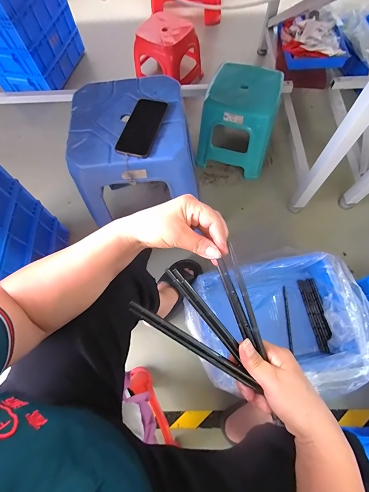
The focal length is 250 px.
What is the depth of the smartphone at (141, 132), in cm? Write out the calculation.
Edge pixels: (153, 100), (129, 155)
True span across the view ≈ 13.4 cm
Span in pixels = √((153 − 129)² + (155 − 100)²) = 60 px
Distance = focal length × true span / span in pixels = 250 × 13.4 / 60 = 55.8 cm
